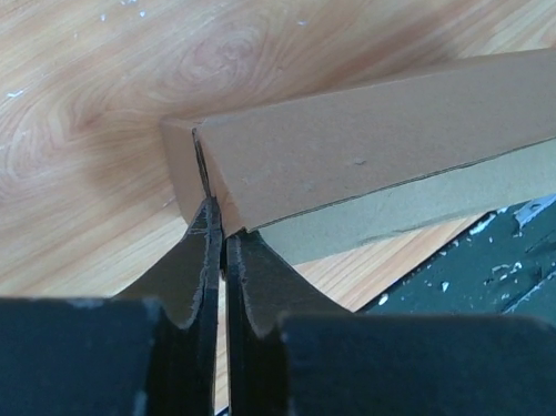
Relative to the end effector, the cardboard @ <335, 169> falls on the right.
